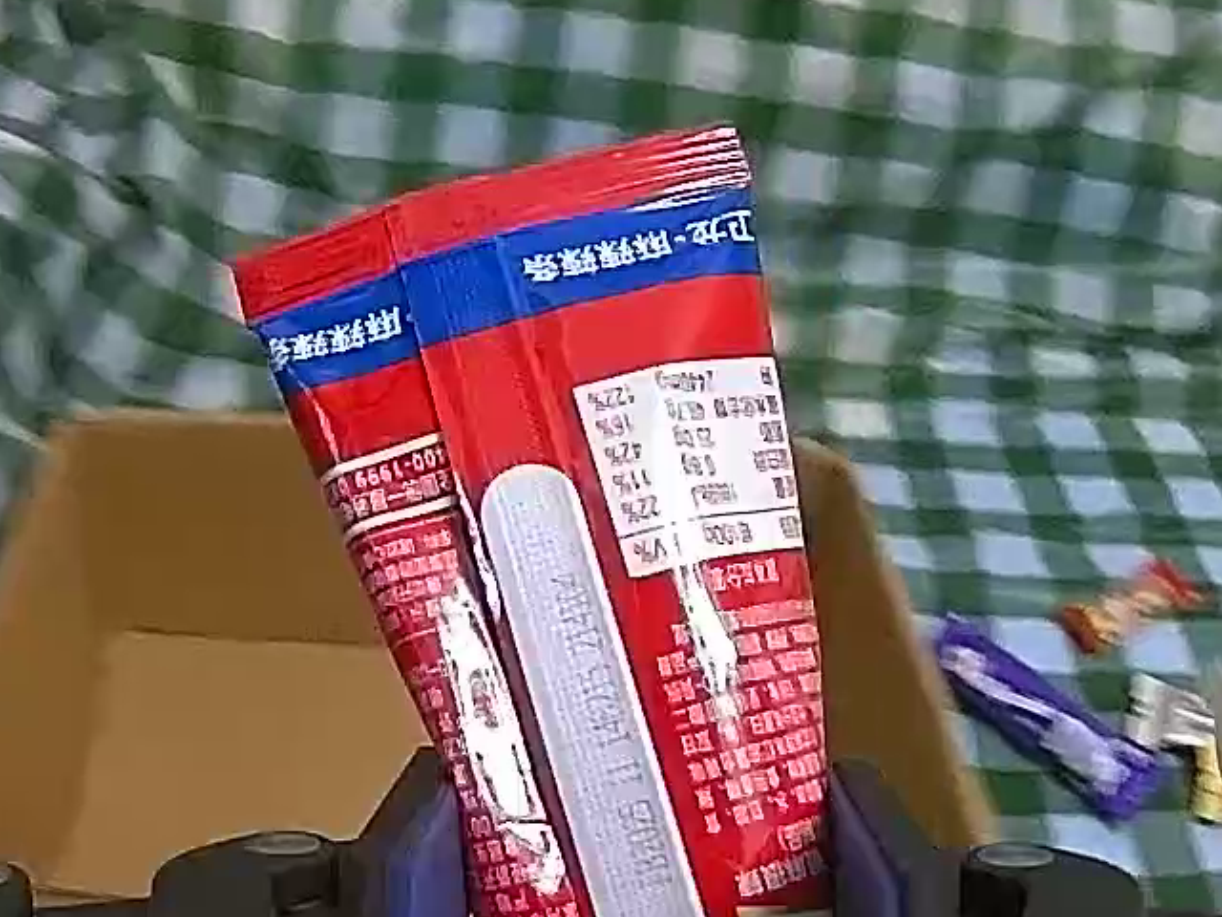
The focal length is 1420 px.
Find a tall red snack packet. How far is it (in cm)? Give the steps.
Pixel: (583, 298)
Endpoints: (533, 724), (817, 650)
Size in the image = sqrt((817 - 533)^2 + (724 - 650)^2) = 293 px
Physical size ≈ 2.8 cm
Depth = focal length * physical size / size in the image = 1420 * 2.8 / 293 = 13.6 cm
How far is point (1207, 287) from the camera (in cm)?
79.9
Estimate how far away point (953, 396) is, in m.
0.780
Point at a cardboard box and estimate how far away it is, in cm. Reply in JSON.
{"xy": [170, 669], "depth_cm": 52.1}
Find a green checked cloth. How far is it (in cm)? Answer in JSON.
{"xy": [1209, 58], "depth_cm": 76.1}
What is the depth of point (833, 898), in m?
0.132
